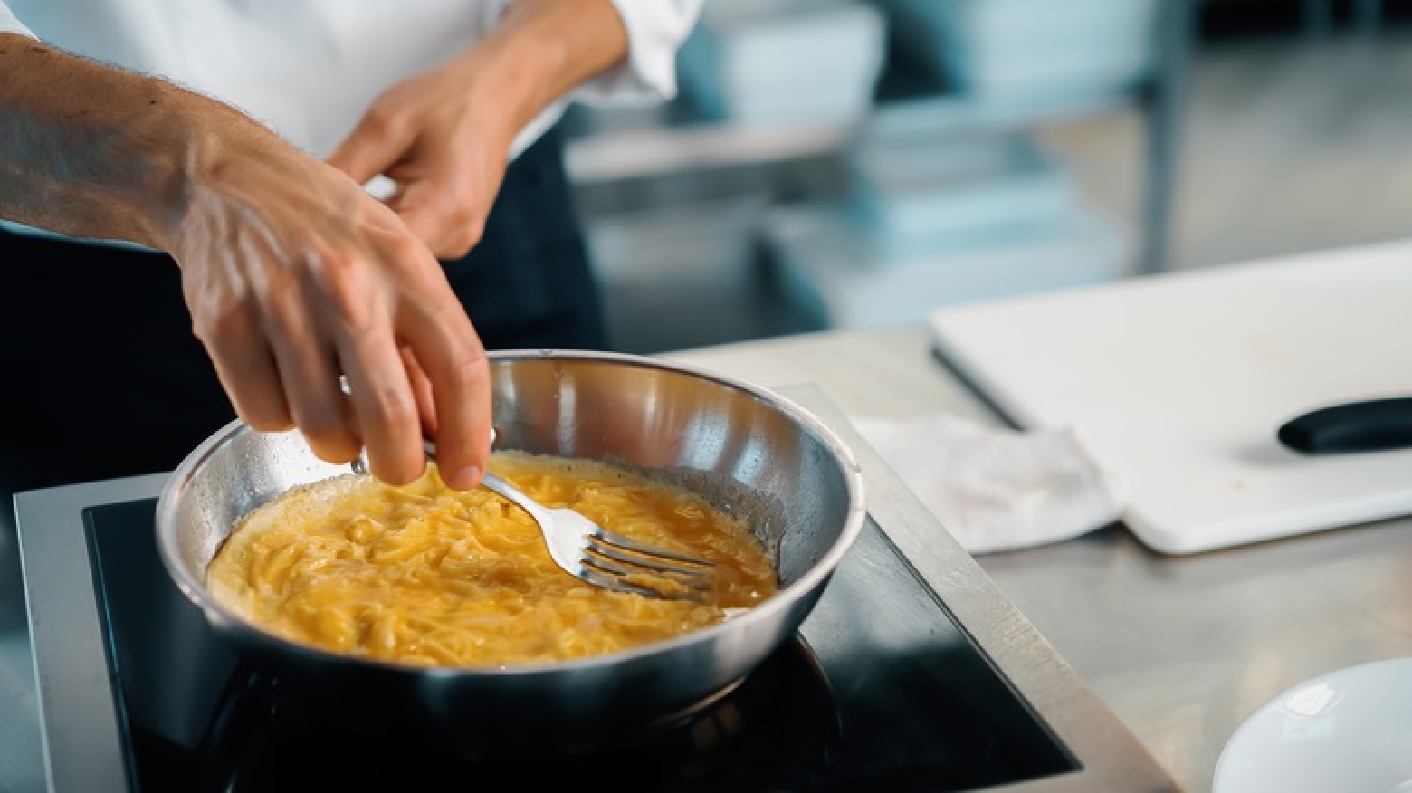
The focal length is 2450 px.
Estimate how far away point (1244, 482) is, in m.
1.16
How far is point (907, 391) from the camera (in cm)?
130.7
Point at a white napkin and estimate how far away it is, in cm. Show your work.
Position in the image: (998, 480)
Edges: (853, 422), (1121, 509)
Size in the image = sqrt((1121 - 853)^2 + (509 - 422)^2) = 282 px
Real size: about 13.2 cm
Distance = focal length * real size / size in the image = 2450 * 13.2 / 282 = 114.7 cm
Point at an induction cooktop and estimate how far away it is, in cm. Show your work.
Position in the image: (768, 732)
Edges: (35, 659), (1166, 777)
Size in the image = sqrt((1166 - 35)^2 + (777 - 659)^2) = 1137 px
Real size: about 42.9 cm
Distance = focal length * real size / size in the image = 2450 * 42.9 / 1137 = 92.4 cm
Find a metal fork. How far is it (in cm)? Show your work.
Position in the image: (600, 549)
Edges: (361, 455), (705, 592)
Size in the image = sqrt((705 - 361)^2 + (592 - 455)^2) = 370 px
Real size: about 14.7 cm
Distance = focal length * real size / size in the image = 2450 * 14.7 / 370 = 97.3 cm
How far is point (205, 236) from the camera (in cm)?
92.1
